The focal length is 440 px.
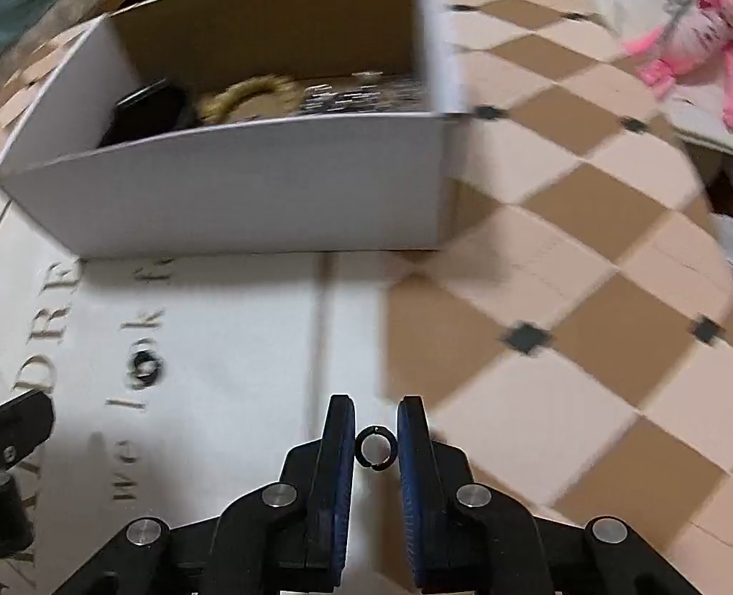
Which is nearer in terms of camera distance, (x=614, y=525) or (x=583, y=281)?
(x=614, y=525)

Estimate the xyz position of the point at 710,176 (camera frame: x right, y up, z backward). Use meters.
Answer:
(0.603, 0.213, -0.585)

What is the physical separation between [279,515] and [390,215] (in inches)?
4.31

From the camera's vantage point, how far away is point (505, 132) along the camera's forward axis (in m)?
0.199

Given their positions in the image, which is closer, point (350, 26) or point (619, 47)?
point (350, 26)

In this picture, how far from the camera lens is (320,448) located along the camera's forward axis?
0.294 feet

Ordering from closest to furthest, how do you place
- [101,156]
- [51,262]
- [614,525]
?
[614,525] → [101,156] → [51,262]

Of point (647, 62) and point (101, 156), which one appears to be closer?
point (101, 156)

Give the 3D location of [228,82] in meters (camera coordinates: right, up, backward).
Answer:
(-0.080, 0.124, -0.226)

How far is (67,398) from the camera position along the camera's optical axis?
158mm

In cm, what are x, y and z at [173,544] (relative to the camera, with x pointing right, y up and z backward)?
(-3.4, -4.3, -6.3)

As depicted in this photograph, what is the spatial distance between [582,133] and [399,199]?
0.122 meters

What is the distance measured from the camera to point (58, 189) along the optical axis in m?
0.135

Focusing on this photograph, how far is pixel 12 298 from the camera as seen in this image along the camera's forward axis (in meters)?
0.184

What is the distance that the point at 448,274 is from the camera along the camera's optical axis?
6.61 inches

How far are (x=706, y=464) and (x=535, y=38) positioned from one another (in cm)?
25.9

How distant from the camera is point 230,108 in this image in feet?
0.720

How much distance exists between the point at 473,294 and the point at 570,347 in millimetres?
42

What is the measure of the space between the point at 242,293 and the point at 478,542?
5.28 inches

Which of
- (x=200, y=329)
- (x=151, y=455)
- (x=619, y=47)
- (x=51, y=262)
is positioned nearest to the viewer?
(x=151, y=455)

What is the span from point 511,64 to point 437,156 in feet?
0.497

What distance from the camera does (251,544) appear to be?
6.1 centimetres

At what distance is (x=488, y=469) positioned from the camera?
136 mm
